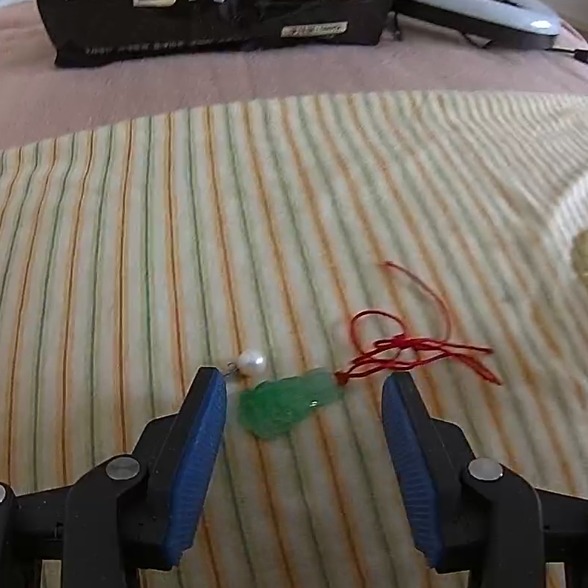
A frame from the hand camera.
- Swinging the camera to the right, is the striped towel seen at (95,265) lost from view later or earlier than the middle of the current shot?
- Earlier.
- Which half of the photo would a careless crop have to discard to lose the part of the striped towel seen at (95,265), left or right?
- Left.
